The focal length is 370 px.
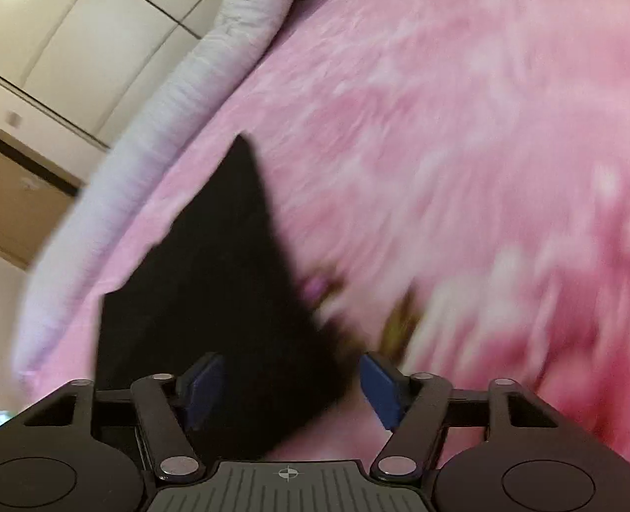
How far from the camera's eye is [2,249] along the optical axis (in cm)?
194.2

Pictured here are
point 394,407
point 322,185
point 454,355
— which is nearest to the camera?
point 394,407

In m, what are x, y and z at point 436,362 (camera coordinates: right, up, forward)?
(0.055, -0.047, 0.154)

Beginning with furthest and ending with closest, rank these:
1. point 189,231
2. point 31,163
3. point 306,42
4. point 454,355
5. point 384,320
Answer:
point 31,163, point 306,42, point 189,231, point 384,320, point 454,355

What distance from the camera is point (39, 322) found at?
83.6 centimetres

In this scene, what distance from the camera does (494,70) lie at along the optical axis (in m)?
0.227

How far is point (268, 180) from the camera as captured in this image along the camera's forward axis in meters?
0.369

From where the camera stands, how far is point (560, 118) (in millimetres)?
168

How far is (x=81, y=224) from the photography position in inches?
30.31

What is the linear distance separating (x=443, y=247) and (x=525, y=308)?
0.058 meters

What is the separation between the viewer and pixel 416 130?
252 mm

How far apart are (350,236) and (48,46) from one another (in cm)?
231.4

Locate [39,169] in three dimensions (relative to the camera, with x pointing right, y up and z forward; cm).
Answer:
(-168.4, 55.9, 179.6)

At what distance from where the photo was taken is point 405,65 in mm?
314

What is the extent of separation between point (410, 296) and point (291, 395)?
3.34 inches

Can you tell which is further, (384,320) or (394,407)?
(384,320)

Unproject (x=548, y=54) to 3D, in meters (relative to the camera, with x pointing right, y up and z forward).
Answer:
(0.167, 0.142, 0.195)

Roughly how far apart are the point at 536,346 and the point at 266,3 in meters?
0.781

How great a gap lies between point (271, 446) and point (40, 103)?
239.7 cm

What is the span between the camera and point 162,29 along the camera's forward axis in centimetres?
170.3

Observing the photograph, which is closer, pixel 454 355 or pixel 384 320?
pixel 454 355

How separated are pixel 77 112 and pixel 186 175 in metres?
1.826

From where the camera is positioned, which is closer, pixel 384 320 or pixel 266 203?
pixel 384 320
